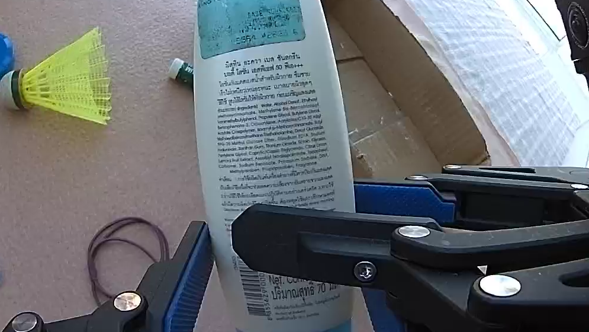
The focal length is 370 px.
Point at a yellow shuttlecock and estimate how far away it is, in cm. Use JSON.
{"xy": [70, 83], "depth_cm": 18.6}
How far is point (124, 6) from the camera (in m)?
0.288
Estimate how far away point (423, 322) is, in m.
0.058
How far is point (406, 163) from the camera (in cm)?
33.1
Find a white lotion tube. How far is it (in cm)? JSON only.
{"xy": [267, 93], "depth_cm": 9.6}
